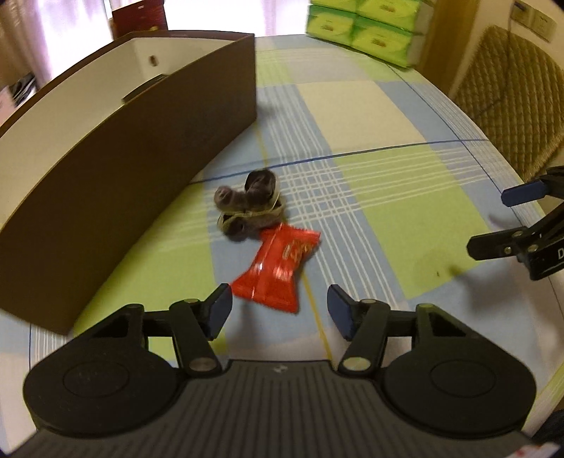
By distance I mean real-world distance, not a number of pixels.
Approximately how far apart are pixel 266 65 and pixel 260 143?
23.3 cm

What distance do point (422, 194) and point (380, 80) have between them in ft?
0.90

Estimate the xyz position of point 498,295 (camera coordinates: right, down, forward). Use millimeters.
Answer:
(218, 70, 187)

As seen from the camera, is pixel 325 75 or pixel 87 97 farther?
pixel 325 75

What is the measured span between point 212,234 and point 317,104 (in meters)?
0.24

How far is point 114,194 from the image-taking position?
0.571 ft

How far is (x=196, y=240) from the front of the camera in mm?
225

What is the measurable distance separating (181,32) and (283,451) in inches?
15.36

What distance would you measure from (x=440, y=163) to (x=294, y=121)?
197 millimetres

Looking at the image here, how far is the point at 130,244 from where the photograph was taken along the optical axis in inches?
8.52

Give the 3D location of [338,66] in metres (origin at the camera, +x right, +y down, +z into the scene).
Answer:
(0.109, -0.300, 0.423)

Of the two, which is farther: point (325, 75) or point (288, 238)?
point (325, 75)

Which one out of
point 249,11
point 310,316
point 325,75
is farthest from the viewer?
point 249,11

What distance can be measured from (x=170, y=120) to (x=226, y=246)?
118mm

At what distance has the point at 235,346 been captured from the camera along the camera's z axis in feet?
0.57

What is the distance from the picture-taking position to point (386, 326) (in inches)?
3.13

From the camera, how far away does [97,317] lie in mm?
178

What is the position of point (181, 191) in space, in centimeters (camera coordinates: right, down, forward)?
(-10.2, -3.5, 25.6)

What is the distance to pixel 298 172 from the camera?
27.0 cm

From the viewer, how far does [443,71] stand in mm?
707

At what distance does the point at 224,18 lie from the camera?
102.8 centimetres

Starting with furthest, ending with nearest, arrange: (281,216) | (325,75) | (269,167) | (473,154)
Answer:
(325,75), (473,154), (269,167), (281,216)

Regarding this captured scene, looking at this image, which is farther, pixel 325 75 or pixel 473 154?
pixel 325 75
